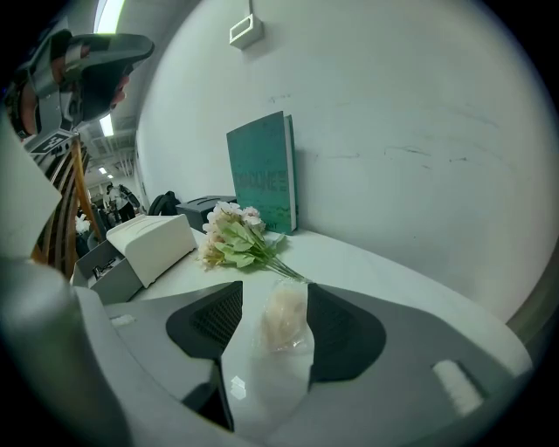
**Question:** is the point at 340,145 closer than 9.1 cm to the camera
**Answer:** no

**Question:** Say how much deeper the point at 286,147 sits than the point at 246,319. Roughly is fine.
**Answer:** The point at 286,147 is 9 cm farther back.

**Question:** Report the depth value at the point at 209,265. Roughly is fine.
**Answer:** The depth is 21 cm.

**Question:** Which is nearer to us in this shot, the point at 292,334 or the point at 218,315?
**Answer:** The point at 218,315 is nearer.

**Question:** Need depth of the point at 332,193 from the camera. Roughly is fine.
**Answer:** It's about 26 cm away.

